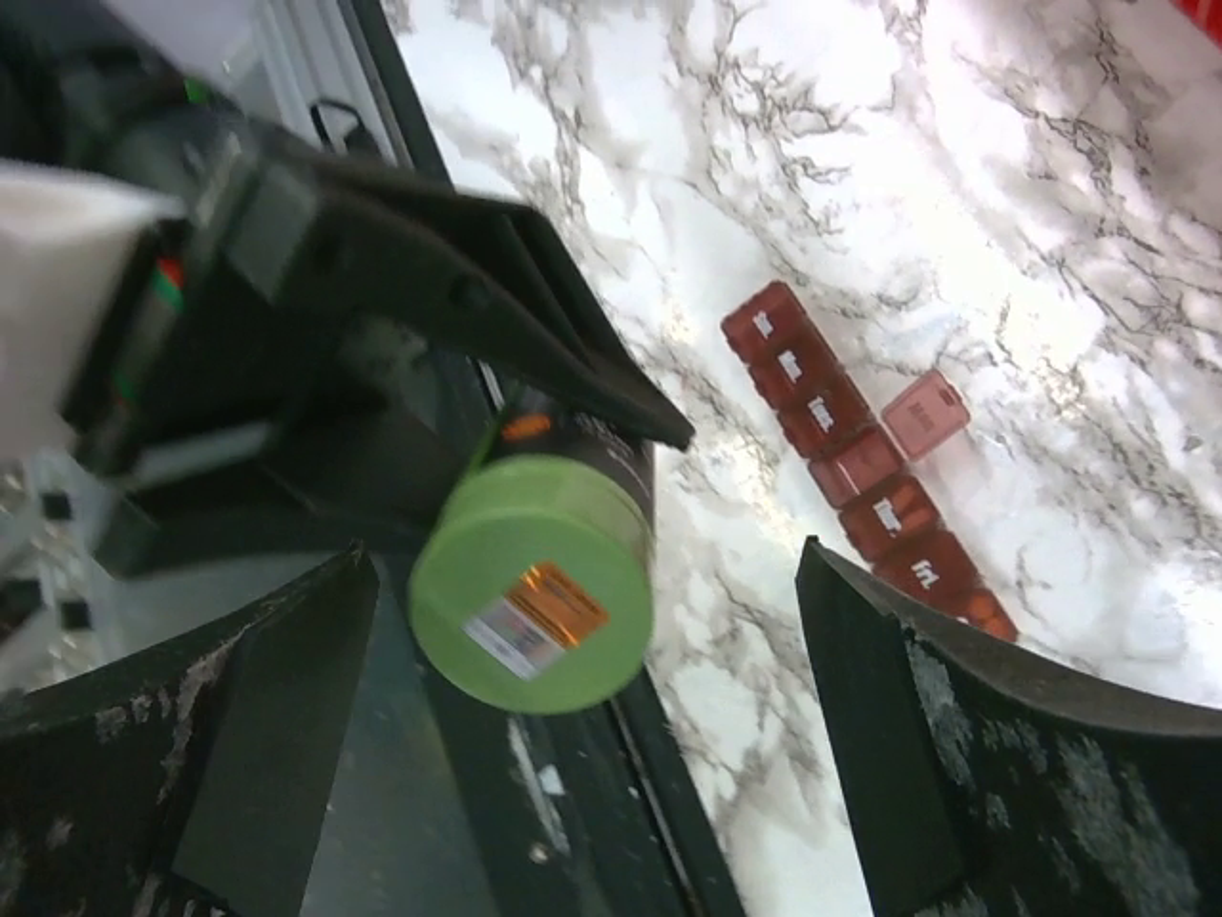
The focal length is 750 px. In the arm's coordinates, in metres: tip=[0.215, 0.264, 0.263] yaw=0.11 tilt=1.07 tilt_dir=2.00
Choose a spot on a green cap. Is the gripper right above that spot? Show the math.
Green cap: at (535, 583)
Spot straight below the gripper: (585, 561)
Error right in the image ≈ -0.008 m
Error up in the image ≈ -0.004 m
Image right, in the arm's axes = (cos(yaw), sin(yaw)) = (cos(0.11), sin(0.11)) = (0.994, 0.110)
Image up, in the arm's axes = (-sin(yaw), cos(yaw)) = (-0.110, 0.994)
Move = error right × image right + error up × image up = -0.008 × (0.994, 0.110) + (-0.004) × (-0.110, 0.994) = (-0.008, -0.005) m
Goal = tip + move = (0.215, 0.264) + (-0.008, -0.005) = (0.207, 0.259) m
Distance to move = √((-0.008)² + (-0.005)²) = 0.009 m
Lined up (within 0.02 m)? 0.009 < 0.02, so yes
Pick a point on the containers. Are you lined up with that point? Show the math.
Containers: at (854, 469)
Spot straight below the gripper: (585, 561)
Error right in the image ≈ 0.005 m
Error up in the image ≈ 0.039 m
Image right, in the arm's axes = (cos(yaw), sin(yaw)) = (cos(0.11), sin(0.11)) = (0.994, 0.110)
Image up, in the arm's axes = (-sin(yaw), cos(yaw)) = (-0.110, 0.994)
Move = error right × image right + error up × image up = 0.005 × (0.994, 0.110) + 0.039 × (-0.110, 0.994) = (0.001, 0.039) m
Goal = tip + move = (0.215, 0.264) + (0.001, 0.039) = (0.216, 0.303) m
Distance to move = √(0.001² + 0.039²) = 0.039 m
Lined up (within 0.02 m)? 0.039 ≥ 0.02, so no
